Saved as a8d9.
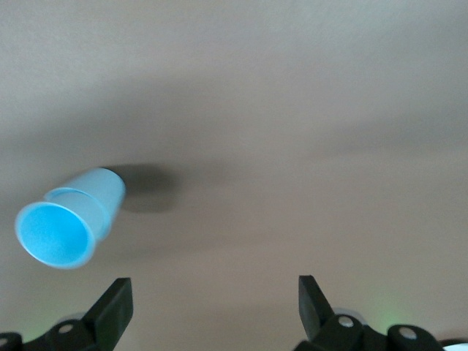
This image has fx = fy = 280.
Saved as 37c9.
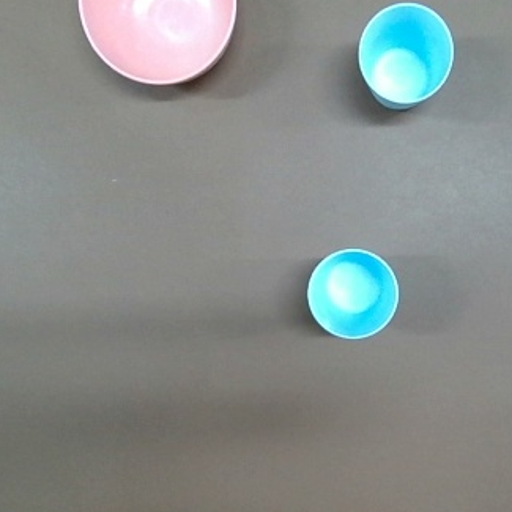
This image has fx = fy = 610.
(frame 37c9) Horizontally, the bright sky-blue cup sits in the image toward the right.
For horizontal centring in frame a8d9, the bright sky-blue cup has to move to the right.
